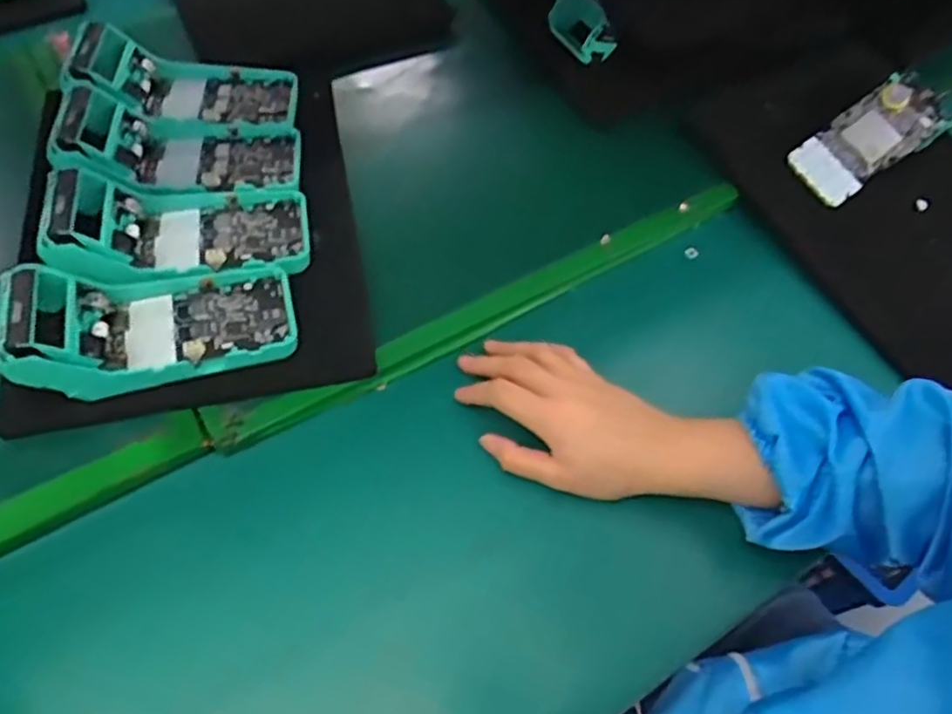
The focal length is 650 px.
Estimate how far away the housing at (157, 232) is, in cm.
48.0
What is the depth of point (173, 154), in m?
0.49
